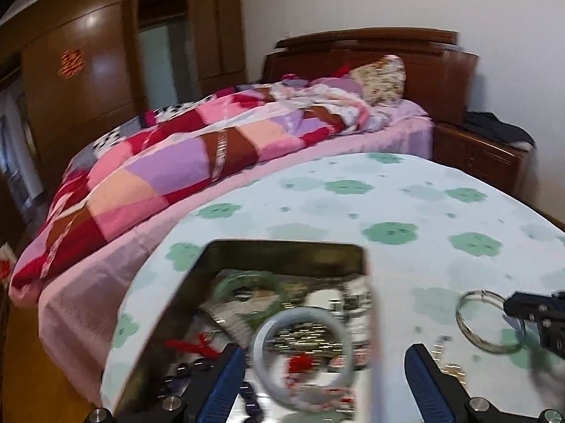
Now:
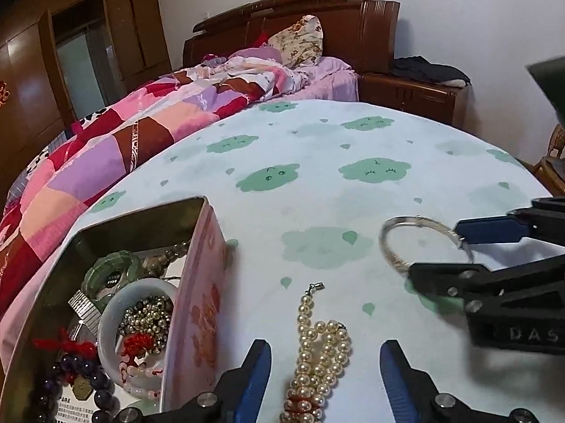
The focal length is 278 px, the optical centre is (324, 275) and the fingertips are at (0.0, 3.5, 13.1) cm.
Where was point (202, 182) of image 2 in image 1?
[327, 221]
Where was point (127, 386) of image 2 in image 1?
[294, 399]
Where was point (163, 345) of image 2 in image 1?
[320, 366]
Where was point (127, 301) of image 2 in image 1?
[282, 323]
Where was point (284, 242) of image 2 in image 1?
[413, 297]
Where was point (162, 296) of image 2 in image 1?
[322, 325]
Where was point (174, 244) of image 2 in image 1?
[316, 276]
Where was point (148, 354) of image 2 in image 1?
[305, 373]
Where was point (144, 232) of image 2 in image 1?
[284, 258]
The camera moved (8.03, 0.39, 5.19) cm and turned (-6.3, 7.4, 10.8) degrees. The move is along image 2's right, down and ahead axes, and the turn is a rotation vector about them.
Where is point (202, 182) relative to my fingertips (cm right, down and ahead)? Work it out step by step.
Same point in image 1: (327, 221)
Lens distortion: too large to triangulate
Depth ≈ 27.5 cm
Right of the camera ≈ -13.5 cm
Down from the camera ≈ -10.3 cm
From the fingertips = (right, down, depth) − fingertips = (-13.5, -10.3, 27.5) − (0.0, 3.5, 13.1) = (-13.5, -13.8, 14.4) cm
Between the fingers? no
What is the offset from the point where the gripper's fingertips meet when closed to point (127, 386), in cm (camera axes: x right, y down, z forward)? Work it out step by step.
Same point in image 1: (294, 399)
Lens distortion: too large to triangulate
Depth ≈ 11.4 cm
Right of the camera ≈ -10.7 cm
Down from the camera ≈ 6.1 cm
From the fingertips = (right, down, depth) − fingertips = (-10.7, 6.1, 11.4) − (0.0, 3.5, 13.1) = (-10.7, 2.6, -1.7) cm
Between the fingers? no
